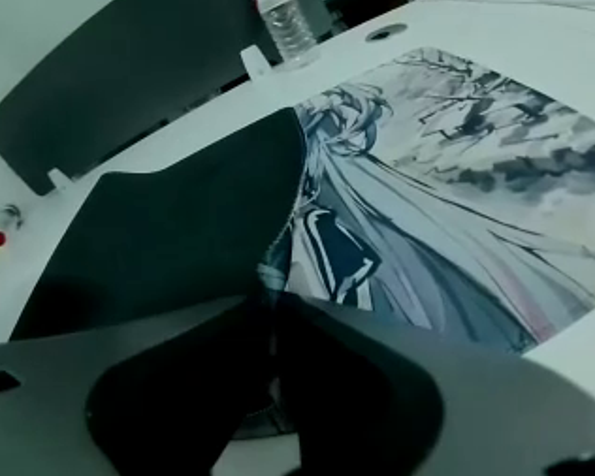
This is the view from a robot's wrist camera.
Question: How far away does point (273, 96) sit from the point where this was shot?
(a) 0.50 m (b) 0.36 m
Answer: b

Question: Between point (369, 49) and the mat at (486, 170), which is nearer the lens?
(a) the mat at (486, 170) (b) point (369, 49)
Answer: a

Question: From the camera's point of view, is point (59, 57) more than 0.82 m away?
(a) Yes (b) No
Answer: b

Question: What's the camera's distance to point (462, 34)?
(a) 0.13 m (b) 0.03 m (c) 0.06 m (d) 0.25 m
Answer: d

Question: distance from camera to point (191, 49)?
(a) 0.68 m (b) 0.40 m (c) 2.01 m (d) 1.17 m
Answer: b

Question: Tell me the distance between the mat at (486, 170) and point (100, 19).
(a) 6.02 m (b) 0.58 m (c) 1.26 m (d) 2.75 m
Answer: b

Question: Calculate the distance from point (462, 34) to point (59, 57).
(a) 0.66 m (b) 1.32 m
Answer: a

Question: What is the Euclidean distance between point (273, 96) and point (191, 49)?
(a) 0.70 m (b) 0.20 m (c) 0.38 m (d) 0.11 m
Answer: b

